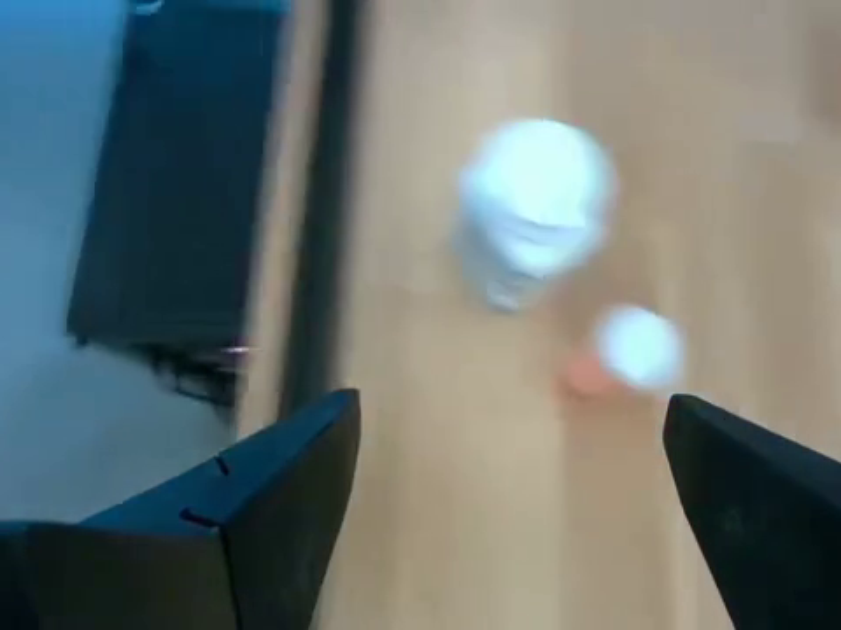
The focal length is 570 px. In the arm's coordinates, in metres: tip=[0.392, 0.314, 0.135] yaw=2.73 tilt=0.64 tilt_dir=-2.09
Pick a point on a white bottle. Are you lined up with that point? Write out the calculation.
White bottle: at (538, 175)
Spot straight below the gripper: (465, 458)
Error right in the picture ≈ 0.018 m
Error up in the picture ≈ 0.084 m
Picture right, in the arm's axes = (cos(yaw), sin(yaw)) = (cos(2.73), sin(2.73)) = (-0.916, 0.400)
Picture up, in the arm's axes = (-sin(yaw), cos(yaw)) = (-0.400, -0.916)
Move = error right × picture right + error up × picture up = 0.018 × (-0.916, 0.400) + 0.084 × (-0.400, -0.916) = (-0.050, -0.070) m
New position = tip + move = (0.392, 0.314) + (-0.050, -0.070) = (0.342, 0.244) m
Distance to move = √((-0.050)² + (-0.070)²) = 0.086 m
Lined up (within 0.02 m)? 0.086 ≥ 0.02, so no
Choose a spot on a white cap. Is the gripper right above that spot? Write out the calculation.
White cap: at (640, 343)
Spot straight below the gripper: (465, 458)
Error right in the picture ≈ 0.056 m
Error up in the picture ≈ 0.034 m
Picture right, in the arm's axes = (cos(yaw), sin(yaw)) = (cos(2.73), sin(2.73)) = (-0.916, 0.400)
Picture up, in the arm's axes = (-sin(yaw), cos(yaw)) = (-0.400, -0.916)
Move = error right × picture right + error up × picture up = 0.056 × (-0.916, 0.400) + 0.034 × (-0.400, -0.916) = (-0.065, -0.009) m
New position = tip + move = (0.392, 0.314) + (-0.065, -0.009) = (0.327, 0.305) m
Distance to move = √((-0.065)² + (-0.009)²) = 0.066 m
Lined up (within 0.02 m)? 0.066 ≥ 0.02, so no
